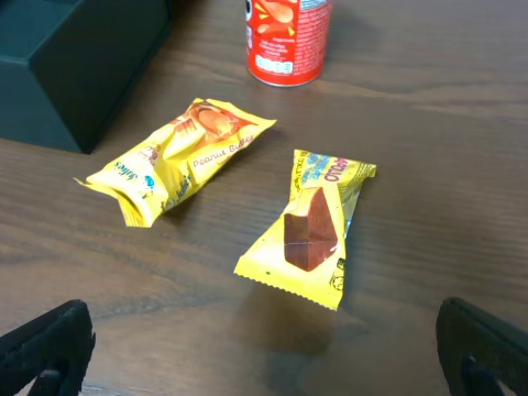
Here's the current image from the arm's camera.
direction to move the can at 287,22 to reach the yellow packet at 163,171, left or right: left
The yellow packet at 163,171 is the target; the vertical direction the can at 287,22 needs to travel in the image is down.
